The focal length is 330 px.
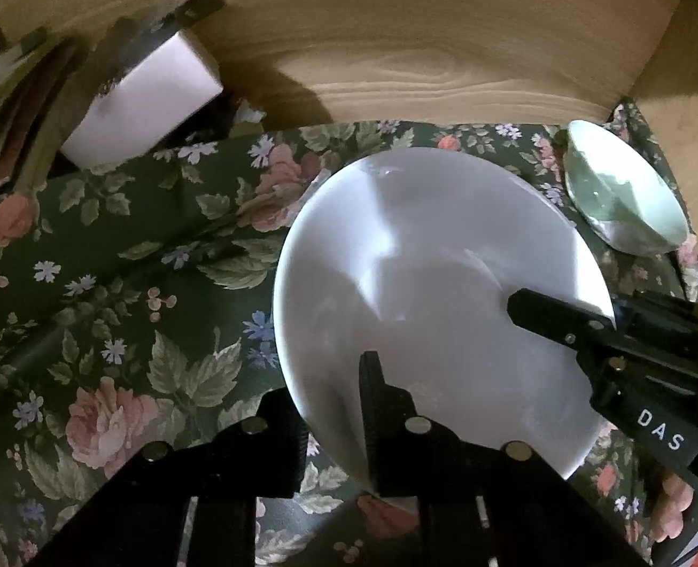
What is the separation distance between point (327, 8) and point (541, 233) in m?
0.17

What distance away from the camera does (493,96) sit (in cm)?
23.4

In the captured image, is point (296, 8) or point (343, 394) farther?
point (296, 8)

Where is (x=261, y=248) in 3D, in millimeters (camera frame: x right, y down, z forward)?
(-41, -17, 151)

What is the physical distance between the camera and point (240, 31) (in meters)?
0.14

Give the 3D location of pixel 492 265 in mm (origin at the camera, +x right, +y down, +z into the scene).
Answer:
(69, -8, 148)

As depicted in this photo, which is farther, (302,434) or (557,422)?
(557,422)

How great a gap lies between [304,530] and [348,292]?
10.0cm

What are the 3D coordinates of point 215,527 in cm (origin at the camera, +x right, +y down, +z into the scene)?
(-2.3, 4.4, 4.3)

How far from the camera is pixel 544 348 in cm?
13.0

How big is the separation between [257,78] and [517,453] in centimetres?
22.3

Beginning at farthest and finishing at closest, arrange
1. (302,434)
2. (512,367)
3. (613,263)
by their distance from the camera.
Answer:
(613,263) → (512,367) → (302,434)

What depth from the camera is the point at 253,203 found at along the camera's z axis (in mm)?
151

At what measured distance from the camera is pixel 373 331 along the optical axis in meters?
0.13

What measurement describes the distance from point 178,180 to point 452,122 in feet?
0.77

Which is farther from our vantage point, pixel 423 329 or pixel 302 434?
pixel 423 329

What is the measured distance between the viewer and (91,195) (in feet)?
0.27

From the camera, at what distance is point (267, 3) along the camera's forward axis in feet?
0.42

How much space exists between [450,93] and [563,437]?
0.813 feet

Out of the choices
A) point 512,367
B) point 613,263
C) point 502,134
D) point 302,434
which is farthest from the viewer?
point 502,134

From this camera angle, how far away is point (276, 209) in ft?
0.53

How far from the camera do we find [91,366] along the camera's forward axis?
0.12 m

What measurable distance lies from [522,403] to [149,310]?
0.17 metres
